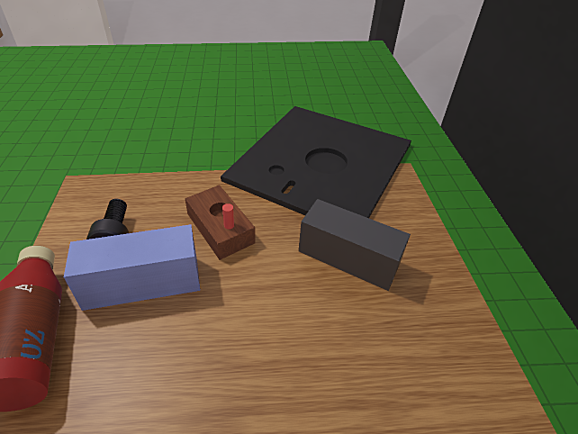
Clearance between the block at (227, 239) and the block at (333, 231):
4.6 centimetres
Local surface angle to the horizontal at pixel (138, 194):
0 degrees
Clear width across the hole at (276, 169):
1.9 centimetres
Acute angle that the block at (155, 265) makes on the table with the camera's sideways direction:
14 degrees
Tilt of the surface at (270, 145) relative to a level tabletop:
0 degrees
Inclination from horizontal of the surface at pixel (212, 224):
0 degrees
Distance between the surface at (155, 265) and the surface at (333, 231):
16.4 centimetres
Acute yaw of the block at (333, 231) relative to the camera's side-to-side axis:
28 degrees
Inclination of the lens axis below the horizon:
45 degrees
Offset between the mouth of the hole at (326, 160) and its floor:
0.7 centimetres
